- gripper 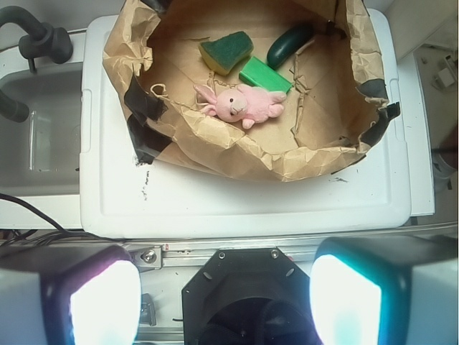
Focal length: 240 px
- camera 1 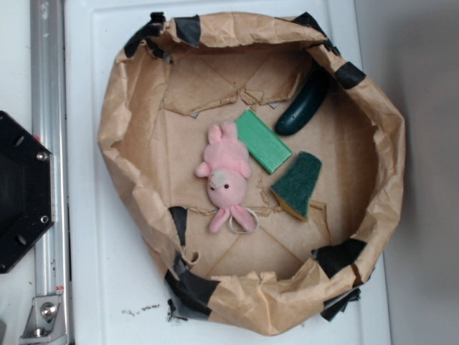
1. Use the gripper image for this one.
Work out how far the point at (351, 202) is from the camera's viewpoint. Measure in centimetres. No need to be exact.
29 centimetres
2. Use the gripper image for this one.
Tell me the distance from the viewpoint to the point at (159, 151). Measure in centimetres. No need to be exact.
25 centimetres
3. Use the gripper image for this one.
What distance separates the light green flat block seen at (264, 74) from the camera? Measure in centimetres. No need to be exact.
29 centimetres
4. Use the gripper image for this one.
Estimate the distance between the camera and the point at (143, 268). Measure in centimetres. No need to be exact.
30 centimetres
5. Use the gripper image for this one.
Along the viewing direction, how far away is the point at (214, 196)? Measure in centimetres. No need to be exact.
30 centimetres
